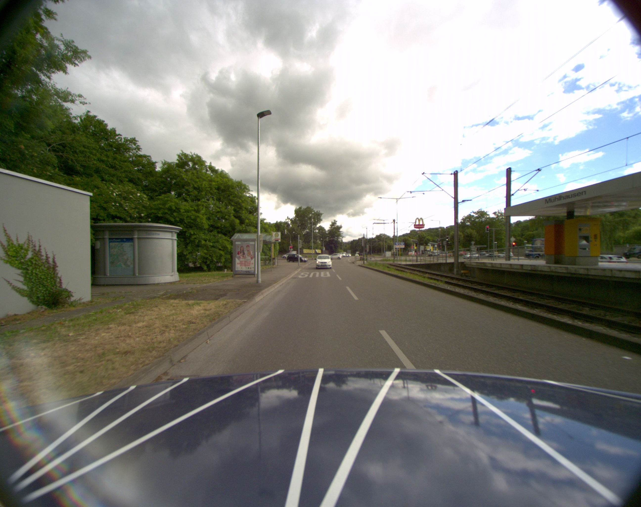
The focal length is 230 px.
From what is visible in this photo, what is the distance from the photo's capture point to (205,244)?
17.6 metres

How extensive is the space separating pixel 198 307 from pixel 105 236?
26.1ft

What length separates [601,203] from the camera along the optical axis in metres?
7.62

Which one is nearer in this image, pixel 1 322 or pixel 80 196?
pixel 1 322

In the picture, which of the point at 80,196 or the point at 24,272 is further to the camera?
the point at 80,196

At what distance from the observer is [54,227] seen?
619 centimetres

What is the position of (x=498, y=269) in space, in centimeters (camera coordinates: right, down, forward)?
(858, 66, 1093)

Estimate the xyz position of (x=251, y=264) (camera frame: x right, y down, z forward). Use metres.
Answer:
(-4.24, 0.51, 13.57)

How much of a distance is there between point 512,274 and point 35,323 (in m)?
17.0

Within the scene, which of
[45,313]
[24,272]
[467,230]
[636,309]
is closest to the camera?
[24,272]

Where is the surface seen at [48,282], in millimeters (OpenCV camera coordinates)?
(-7318, 705, 6037)

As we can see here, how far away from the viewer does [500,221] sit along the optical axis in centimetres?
7772

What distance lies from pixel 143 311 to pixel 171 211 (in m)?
13.8

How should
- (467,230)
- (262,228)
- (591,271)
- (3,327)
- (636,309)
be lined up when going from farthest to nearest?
(467,230)
(262,228)
(591,271)
(636,309)
(3,327)

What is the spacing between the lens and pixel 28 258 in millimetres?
5633

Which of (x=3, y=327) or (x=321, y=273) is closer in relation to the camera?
(x=3, y=327)

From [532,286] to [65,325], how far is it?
1586 centimetres

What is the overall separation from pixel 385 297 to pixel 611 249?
78627mm

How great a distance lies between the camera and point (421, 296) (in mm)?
8409

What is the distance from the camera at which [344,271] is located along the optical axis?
20.0m

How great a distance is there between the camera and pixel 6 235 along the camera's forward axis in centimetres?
524

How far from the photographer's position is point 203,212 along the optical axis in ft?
59.8

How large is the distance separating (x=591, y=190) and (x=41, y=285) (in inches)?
646
